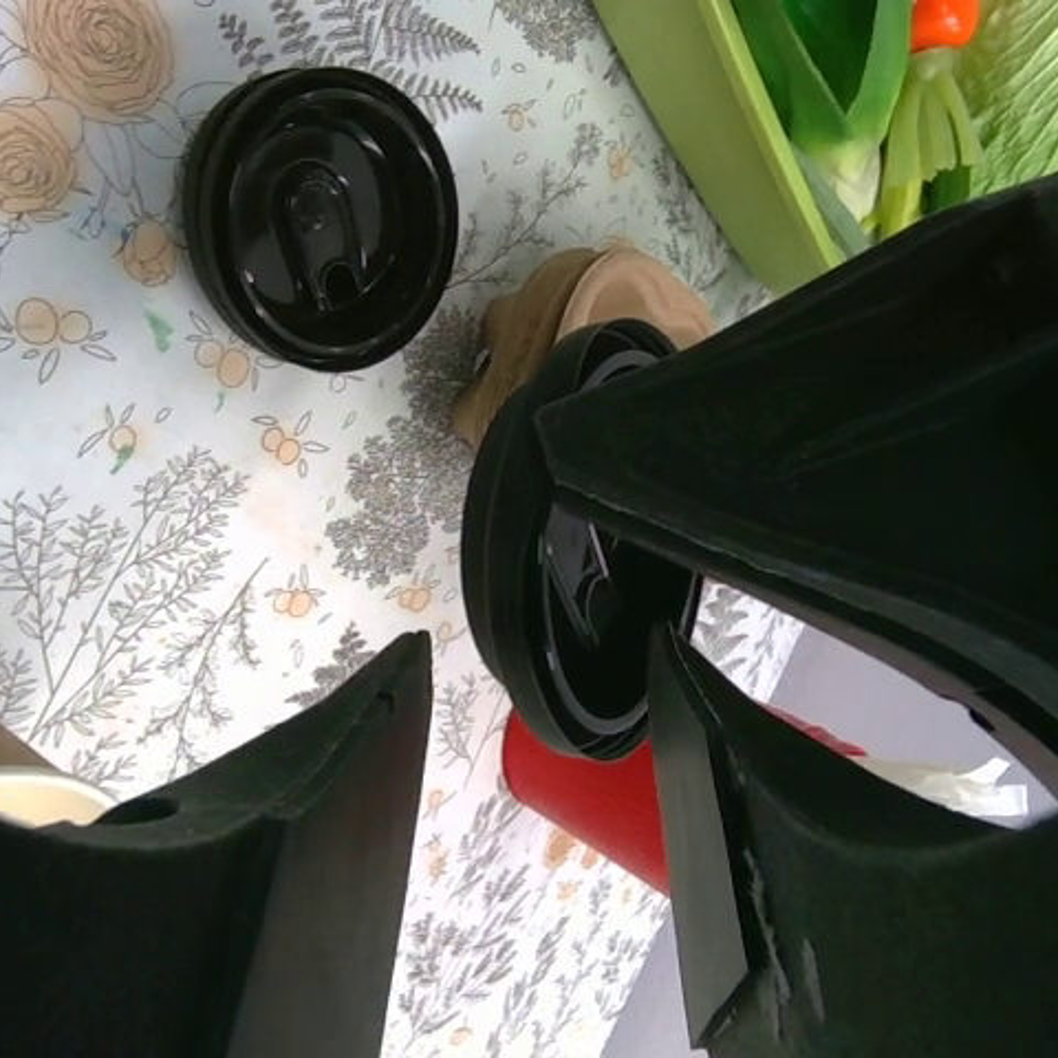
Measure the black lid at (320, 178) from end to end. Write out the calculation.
Physical span ≈ 8.6 cm
Endpoints: (320, 69), (320, 369)
Span in pixels = 369 − 69 = 300 px
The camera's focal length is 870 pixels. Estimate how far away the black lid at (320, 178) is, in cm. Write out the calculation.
Distance from the camera = focal length × physical span ÷ span in pixels = 870 × 8.6 ÷ 300 = 24.9 cm
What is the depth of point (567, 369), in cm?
15.3
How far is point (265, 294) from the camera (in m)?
0.260
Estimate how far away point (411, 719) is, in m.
0.122
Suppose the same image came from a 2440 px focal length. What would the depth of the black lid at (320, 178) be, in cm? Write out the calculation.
Distance from the camera = focal length × physical span ÷ span in pixels = 2440 × 8.6 ÷ 300 = 69.9 cm
